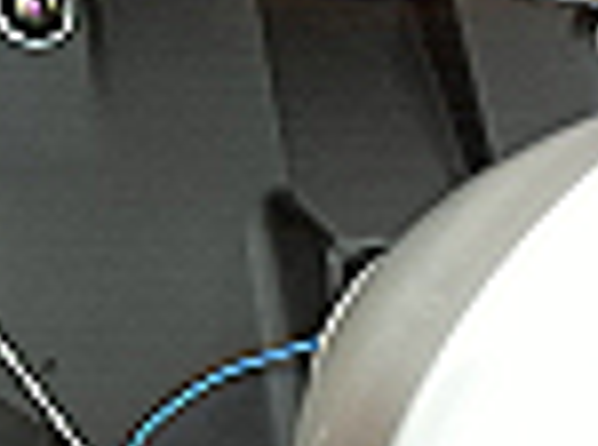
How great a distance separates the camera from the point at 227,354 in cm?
45.4

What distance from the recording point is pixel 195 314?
46.0cm

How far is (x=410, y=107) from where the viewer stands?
62.2cm

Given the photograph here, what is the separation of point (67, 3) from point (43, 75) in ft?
0.168

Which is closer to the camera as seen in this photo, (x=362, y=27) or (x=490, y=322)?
(x=490, y=322)

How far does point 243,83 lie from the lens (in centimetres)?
50.6

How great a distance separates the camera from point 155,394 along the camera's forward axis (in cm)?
43.2

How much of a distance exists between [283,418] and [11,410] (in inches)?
6.56

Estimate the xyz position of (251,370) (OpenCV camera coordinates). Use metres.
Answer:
(-0.030, 0.091, 0.451)

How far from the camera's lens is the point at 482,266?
0.166 meters

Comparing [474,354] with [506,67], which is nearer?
[474,354]

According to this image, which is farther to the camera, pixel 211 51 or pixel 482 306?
pixel 211 51

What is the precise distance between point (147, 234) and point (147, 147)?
59 millimetres

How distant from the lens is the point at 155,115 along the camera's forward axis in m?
0.470

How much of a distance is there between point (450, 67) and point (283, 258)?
0.259 m

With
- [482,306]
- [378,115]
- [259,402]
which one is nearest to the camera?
[482,306]

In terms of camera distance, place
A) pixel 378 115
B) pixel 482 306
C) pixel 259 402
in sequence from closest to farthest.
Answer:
pixel 482 306, pixel 259 402, pixel 378 115

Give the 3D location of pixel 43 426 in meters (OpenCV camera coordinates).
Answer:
(-0.154, 0.124, 0.421)

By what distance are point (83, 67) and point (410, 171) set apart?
0.276 m

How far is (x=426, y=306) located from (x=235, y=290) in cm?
30.4

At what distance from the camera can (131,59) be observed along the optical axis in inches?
18.65

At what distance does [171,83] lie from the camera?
1.584 ft

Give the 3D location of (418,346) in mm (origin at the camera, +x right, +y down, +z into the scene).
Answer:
(26, 28, 169)
